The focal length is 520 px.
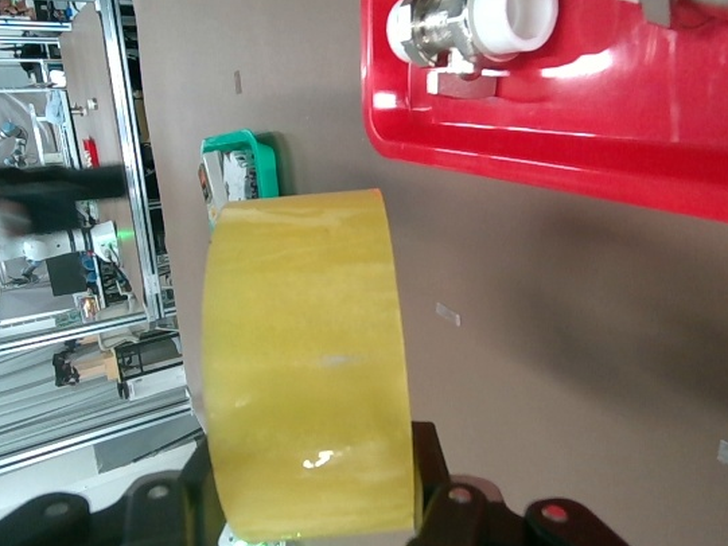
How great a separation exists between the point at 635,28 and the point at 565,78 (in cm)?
4.3

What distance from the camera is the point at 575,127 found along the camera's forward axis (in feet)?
0.905

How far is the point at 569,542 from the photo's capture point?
0.325 ft

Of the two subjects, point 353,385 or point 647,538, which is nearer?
point 353,385

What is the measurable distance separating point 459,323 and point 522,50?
0.666 feet

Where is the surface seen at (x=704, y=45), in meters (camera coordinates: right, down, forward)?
(0.142, -0.095, 0.214)

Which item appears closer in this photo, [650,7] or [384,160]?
[650,7]

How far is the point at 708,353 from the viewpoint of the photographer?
0.241 meters

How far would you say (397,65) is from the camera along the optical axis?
37.7 centimetres

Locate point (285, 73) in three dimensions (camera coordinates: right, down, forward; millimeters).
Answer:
(-87, -222, 570)

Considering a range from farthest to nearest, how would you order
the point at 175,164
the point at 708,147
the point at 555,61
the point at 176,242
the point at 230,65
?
1. the point at 176,242
2. the point at 175,164
3. the point at 230,65
4. the point at 555,61
5. the point at 708,147

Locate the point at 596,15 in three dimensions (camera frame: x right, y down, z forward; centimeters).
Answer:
(11.5, -12.7, 25.1)

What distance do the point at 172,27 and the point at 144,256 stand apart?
124.1 centimetres

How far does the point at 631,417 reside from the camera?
28.3 centimetres

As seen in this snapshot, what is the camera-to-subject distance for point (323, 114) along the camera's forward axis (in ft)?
1.692

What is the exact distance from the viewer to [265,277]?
0.406 ft

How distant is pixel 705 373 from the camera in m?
0.244

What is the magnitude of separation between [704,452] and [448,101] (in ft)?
0.827

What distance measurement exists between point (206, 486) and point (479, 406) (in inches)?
11.83

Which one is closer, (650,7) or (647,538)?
(650,7)

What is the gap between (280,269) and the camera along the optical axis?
125 millimetres

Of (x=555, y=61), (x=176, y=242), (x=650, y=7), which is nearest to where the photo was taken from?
(x=650, y=7)

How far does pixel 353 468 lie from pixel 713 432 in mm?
212
